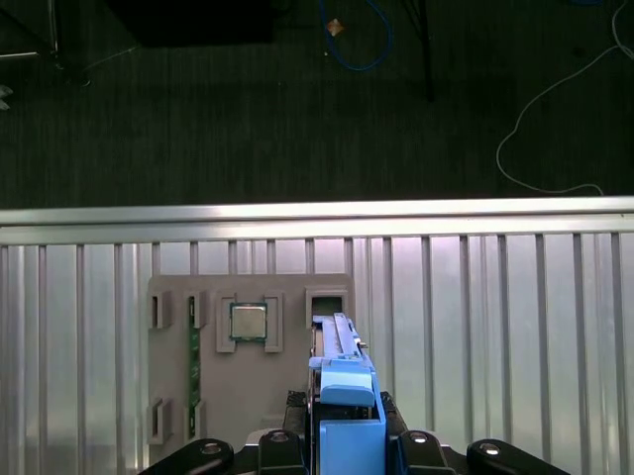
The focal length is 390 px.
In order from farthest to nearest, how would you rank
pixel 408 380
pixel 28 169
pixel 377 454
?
1. pixel 28 169
2. pixel 408 380
3. pixel 377 454

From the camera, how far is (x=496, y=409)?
400 mm

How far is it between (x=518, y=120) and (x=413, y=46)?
0.411 m

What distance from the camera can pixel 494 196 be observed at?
1.236 m

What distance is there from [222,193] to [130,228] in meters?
0.845

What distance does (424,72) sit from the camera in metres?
1.242

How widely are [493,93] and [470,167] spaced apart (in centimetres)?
25.4

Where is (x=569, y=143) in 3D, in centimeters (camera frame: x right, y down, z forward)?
(80.7, -31.5, 124.4)

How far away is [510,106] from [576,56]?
27.5 cm

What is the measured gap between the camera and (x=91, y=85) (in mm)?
1237

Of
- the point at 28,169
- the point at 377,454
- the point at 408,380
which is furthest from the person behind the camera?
the point at 28,169

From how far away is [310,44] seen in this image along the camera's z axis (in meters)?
1.244

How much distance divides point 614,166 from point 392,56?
2.608 feet

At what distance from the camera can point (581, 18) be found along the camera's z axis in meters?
1.259

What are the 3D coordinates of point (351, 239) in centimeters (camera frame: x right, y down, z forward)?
(3.5, -0.2, 40.5)

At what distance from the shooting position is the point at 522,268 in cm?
40.4

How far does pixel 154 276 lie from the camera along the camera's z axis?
393 millimetres

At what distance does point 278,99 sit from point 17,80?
2.739ft

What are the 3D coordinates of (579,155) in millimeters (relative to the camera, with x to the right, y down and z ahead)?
(839, -277, 1243)

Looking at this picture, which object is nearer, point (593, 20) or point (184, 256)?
point (184, 256)

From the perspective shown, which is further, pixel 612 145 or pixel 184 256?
pixel 612 145

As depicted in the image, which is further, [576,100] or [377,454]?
[576,100]

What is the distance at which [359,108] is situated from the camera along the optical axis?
48.70 inches
